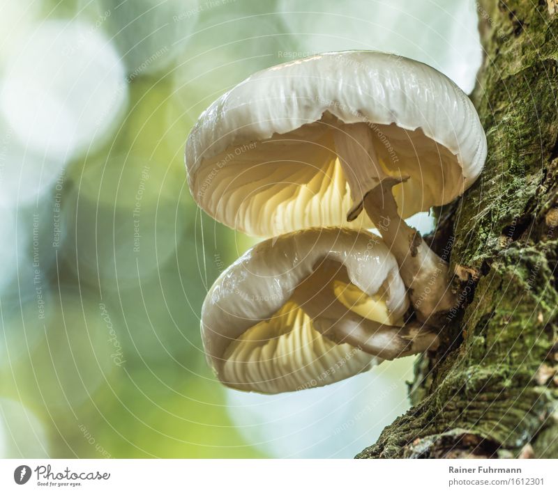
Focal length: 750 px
> How far into the scene is the mushroom stem seen at (359,325), counting from the camera in cm? Roughly is fine.
~16 centimeters
